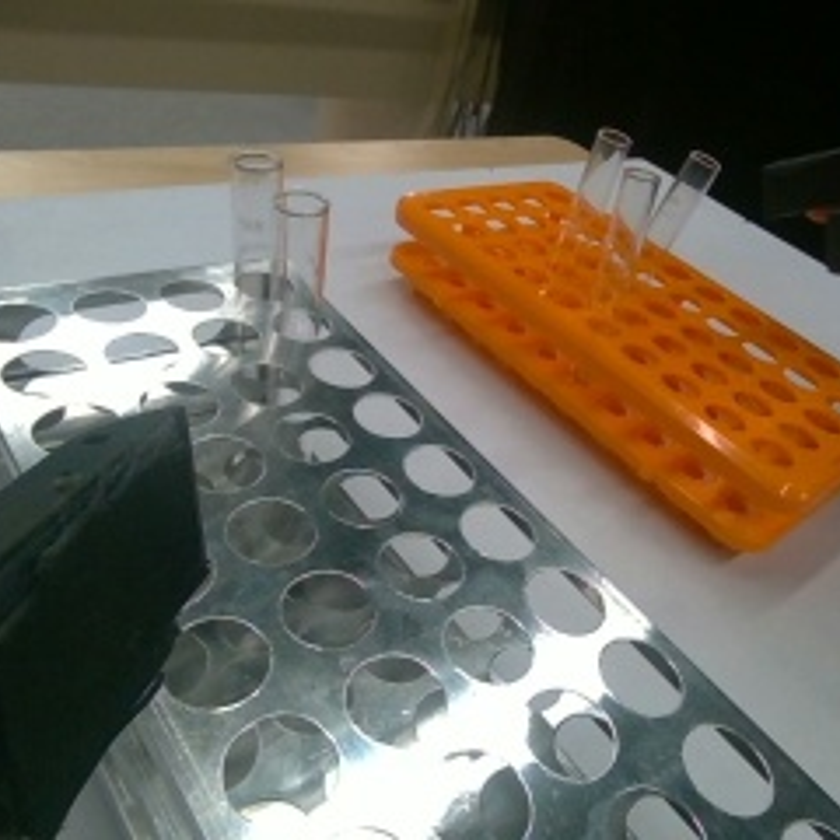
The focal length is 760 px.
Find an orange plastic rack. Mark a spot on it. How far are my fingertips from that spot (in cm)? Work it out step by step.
Where the fingertips would meet: at (560, 433), depth ≈ 11.2 cm
Orange plastic rack: at (736, 418), depth ≈ 30.3 cm
Ahead = object depth - fingertip depth = 30.3 - 11.2 = 19.1 cm
Right of the fingertips ≈ 8.7 cm
Down from the fingertips ≈ -0.3 cm
Straight-line distance = √(ahead² + right² + down²) = √(19.1² + 8.7² + (-0.3)²) = 21.0 cm
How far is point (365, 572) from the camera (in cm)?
16.1
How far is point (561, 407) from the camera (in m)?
0.34
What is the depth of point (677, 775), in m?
0.14
